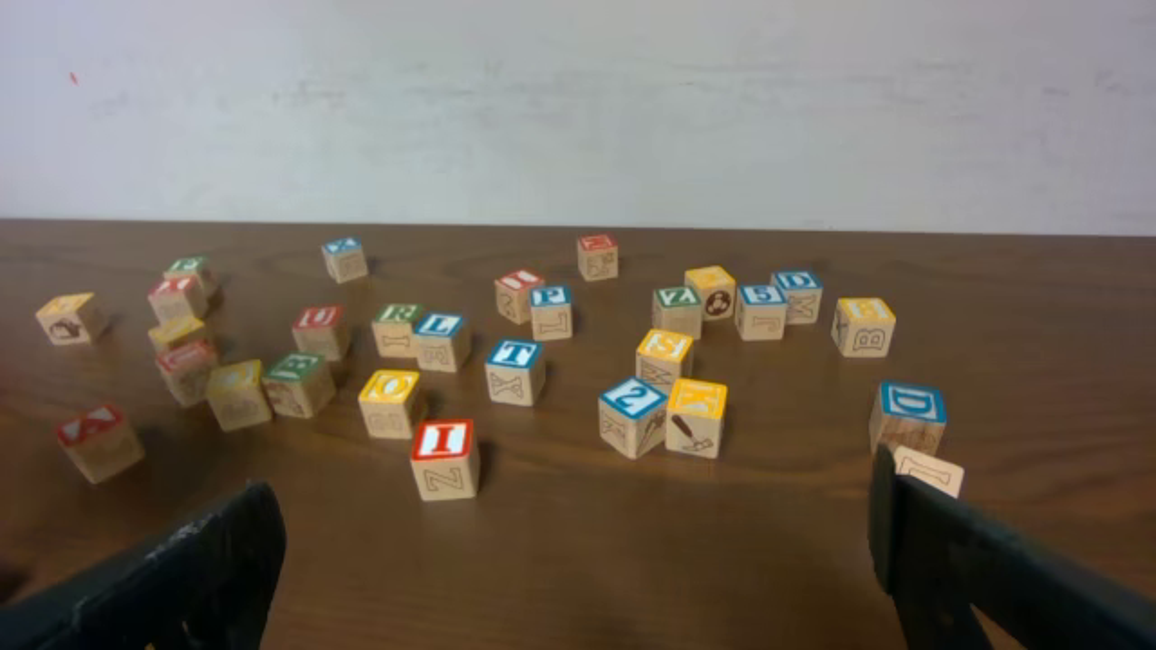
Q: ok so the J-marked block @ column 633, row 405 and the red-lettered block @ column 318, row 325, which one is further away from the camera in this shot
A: red-lettered block
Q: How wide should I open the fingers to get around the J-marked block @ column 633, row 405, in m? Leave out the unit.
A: 0.036
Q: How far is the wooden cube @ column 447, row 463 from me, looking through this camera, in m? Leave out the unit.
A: 0.297
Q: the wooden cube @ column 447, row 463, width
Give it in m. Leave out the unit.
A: 0.034
